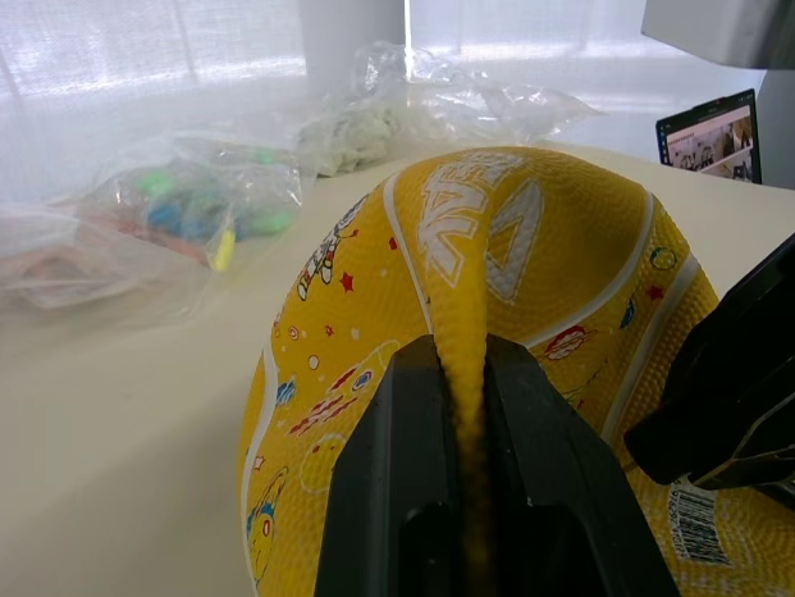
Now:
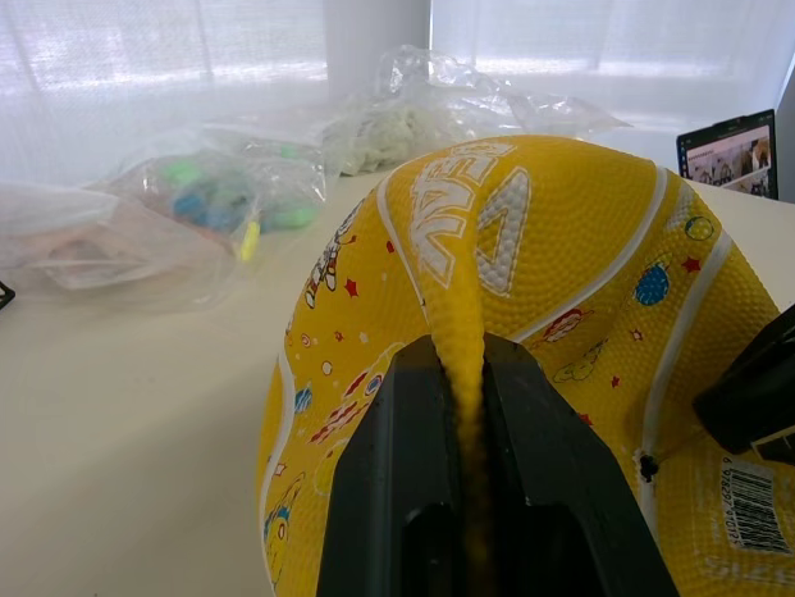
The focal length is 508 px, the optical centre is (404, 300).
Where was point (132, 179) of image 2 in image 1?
[105, 193]
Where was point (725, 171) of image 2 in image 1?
[706, 153]
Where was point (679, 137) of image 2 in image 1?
[658, 122]
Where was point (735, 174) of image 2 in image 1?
[717, 156]
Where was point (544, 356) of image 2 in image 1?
hidden
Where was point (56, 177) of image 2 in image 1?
[33, 190]
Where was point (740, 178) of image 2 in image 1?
[722, 160]
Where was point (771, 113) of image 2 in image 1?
[751, 93]
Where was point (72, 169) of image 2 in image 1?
[48, 182]
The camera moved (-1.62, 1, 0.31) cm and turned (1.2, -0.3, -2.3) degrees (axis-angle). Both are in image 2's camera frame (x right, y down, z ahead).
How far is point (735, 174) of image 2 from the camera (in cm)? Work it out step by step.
In image 1: (717, 156)
Lens distortion: small
Corrected for the turn = (717, 156) rotated by (-1.2, 0.3, 2.3) degrees = (724, 180)
Disparity in x = 724 - 735 = -11 px
Pixels from centre = 724 - 404 = 320 px
Depth = (focal length * move right - pixels from centre * move ahead) / disparity = (508 * (-1.62) - 320 * 0.31) / (-11) = (-822.96 - 99.2) / (-11) = -922.16 / (-11) = 83.8 cm
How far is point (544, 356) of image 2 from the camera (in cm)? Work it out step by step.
In image 1: hidden, so can't triangulate
Estimated depth: about 12.7 cm
